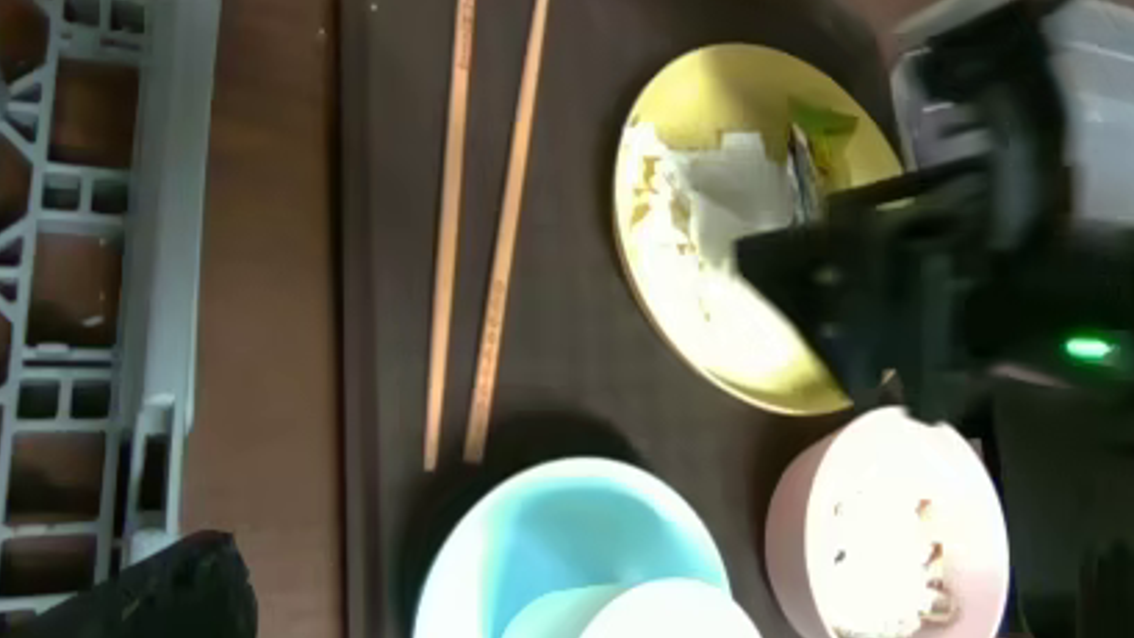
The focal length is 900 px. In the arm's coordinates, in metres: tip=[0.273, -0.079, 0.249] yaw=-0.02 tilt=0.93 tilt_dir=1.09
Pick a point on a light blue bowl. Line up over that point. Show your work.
Light blue bowl: pixel (583, 520)
Where the gripper would land: (265, 583)
Gap right in the picture ≈ 0.107 m
Gap up in the picture ≈ 0.024 m
Picture right, in the arm's axes = (cos(yaw), sin(yaw)) = (cos(-0.02), sin(-0.02)) = (1.000, -0.020)
Picture up, in the arm's axes = (-sin(yaw), cos(yaw)) = (0.020, 1.000)
Move = gap right × picture right + gap up × picture up = 0.107 × (1.000, -0.020) + 0.024 × (0.020, 1.000) = (0.107, 0.022) m
Goal = tip + move = (0.273, -0.079) + (0.107, 0.022) = (0.380, -0.057) m
Distance to move = √(0.107² + 0.022²) = 0.109 m
Lined up to begin with (within 0.02 m)? 0.109 ≥ 0.02, so no
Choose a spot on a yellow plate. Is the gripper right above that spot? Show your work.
Yellow plate: pixel (725, 87)
Where the gripper would land: (265, 583)
Gap right in the picture ≈ 0.180 m
Gap up in the picture ≈ 0.239 m
Picture right, in the arm's axes = (cos(yaw), sin(yaw)) = (cos(-0.02), sin(-0.02)) = (1.000, -0.020)
Picture up, in the arm's axes = (-sin(yaw), cos(yaw)) = (0.020, 1.000)
Move = gap right × picture right + gap up × picture up = 0.180 × (1.000, -0.020) + 0.239 × (0.020, 1.000) = (0.185, 0.235) m
Goal = tip + move = (0.273, -0.079) + (0.185, 0.235) = (0.458, 0.156) m
Distance to move = √(0.185² + 0.235²) = 0.299 m
Lined up (within 0.02 m)? 0.299 ≥ 0.02, so no
